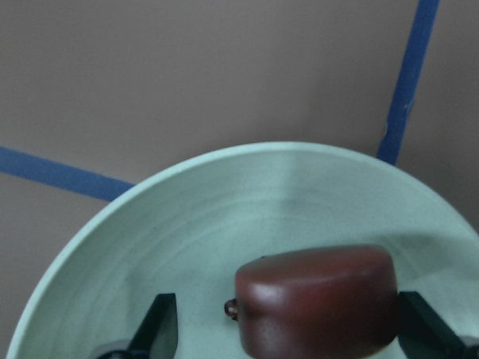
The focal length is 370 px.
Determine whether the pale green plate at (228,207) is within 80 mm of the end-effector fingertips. Yes
